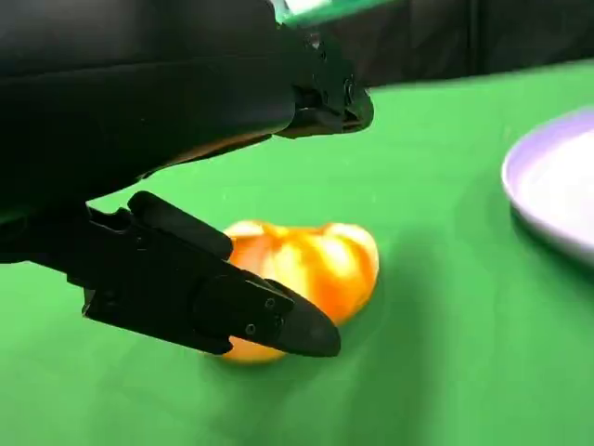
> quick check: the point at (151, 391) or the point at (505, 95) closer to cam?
The point at (151, 391)
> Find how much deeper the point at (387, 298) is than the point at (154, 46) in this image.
0.143 m
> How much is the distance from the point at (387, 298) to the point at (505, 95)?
0.334 m
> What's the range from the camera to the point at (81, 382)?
0.219 m
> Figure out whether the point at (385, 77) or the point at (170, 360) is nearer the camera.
The point at (170, 360)
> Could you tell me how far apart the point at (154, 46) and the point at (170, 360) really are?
0.194 m
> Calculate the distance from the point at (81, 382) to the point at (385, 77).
0.828 m
